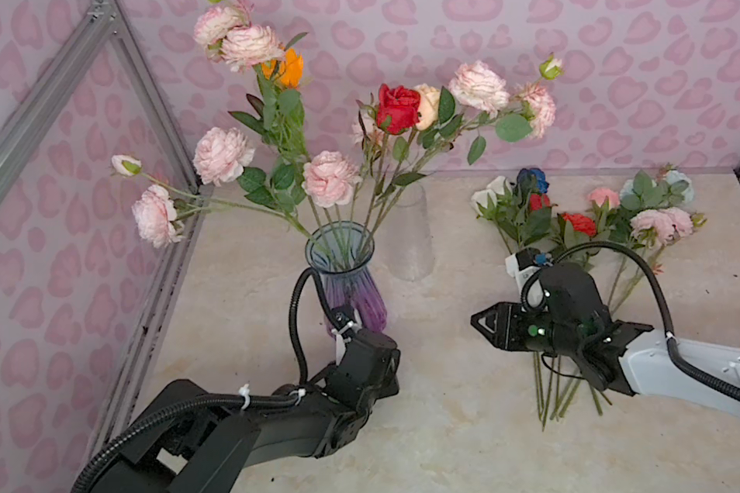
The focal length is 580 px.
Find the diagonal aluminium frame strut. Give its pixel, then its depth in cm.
(91, 36), 88.5 cm
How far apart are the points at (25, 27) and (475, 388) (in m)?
0.833
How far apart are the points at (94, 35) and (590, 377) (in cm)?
87.4
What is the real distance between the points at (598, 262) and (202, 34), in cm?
76.2
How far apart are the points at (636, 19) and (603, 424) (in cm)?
67.9
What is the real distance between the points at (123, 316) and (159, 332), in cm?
7.4
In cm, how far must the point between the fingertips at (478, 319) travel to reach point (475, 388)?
12.0
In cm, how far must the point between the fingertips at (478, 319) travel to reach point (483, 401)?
13.6
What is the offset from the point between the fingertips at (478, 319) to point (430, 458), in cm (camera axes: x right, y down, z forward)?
-7.4, 20.0, -3.6
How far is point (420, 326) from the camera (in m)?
1.005
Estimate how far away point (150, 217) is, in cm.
68.7
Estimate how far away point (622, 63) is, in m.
1.074
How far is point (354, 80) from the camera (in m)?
1.099
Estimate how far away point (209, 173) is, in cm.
71.1
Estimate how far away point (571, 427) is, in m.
0.894
